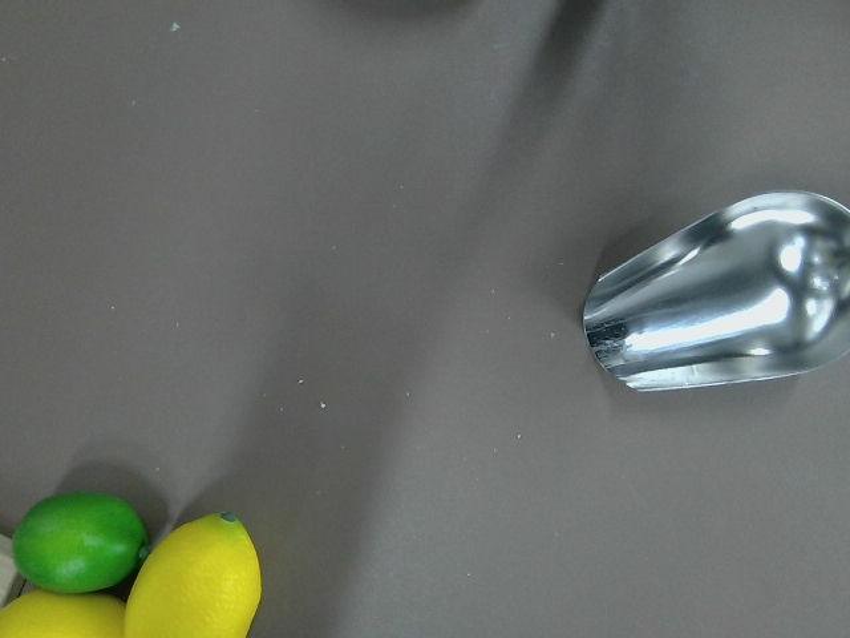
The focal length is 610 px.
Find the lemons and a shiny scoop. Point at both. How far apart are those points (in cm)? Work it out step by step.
Lemons: at (186, 585), depth: about 31.5 cm
Shiny scoop: at (723, 299), depth: about 34.2 cm
Gap across the image: about 32.4 cm
Depth gap = 34.2 - 31.5 = 2.7 cm
Total distance = sqrt(gap across the image^2 + depth gap^2) = sqrt(32.4^2 + 2.7^2) = 32.5 cm
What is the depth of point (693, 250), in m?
0.345
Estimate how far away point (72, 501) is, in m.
0.337
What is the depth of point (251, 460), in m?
0.367
